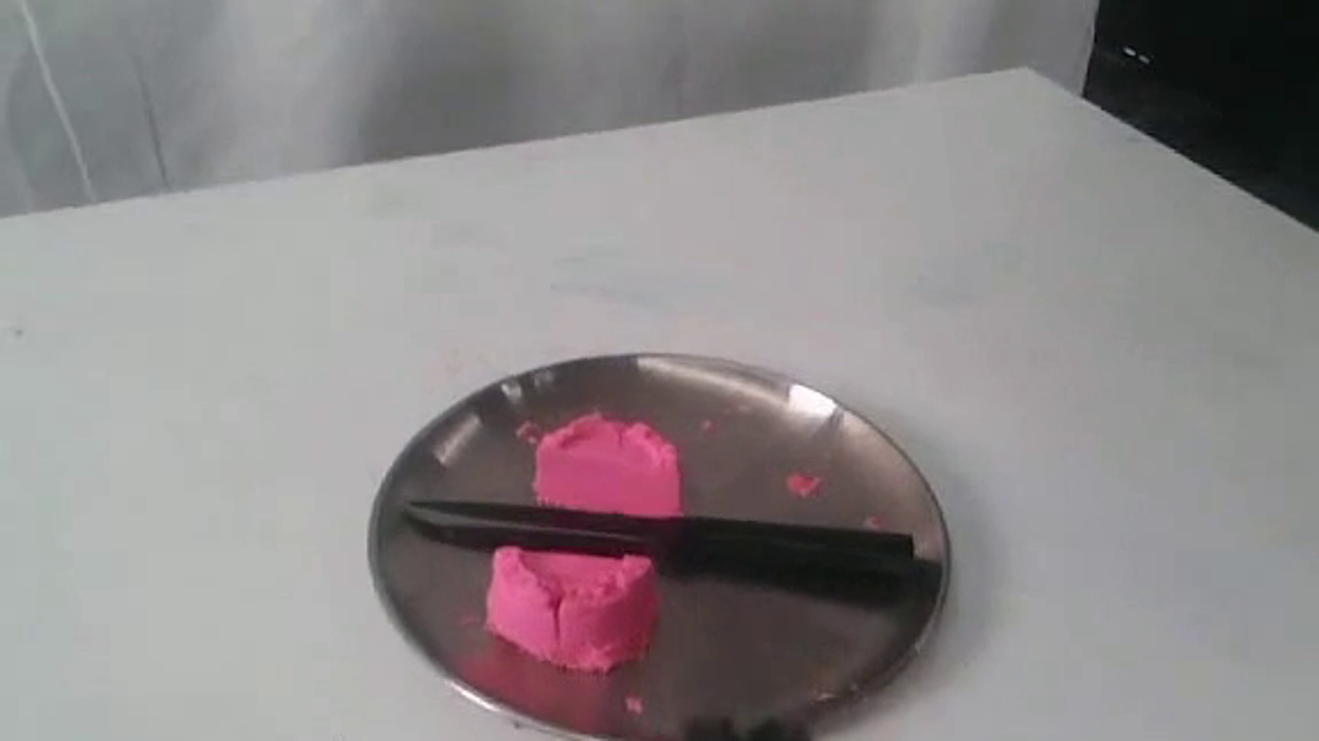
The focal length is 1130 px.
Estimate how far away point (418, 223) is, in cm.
73.4
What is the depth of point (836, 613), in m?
0.501
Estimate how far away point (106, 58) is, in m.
0.697
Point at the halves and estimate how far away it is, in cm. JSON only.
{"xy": [576, 609], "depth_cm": 44.7}
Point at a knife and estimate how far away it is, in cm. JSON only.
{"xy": [689, 537], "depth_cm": 51.0}
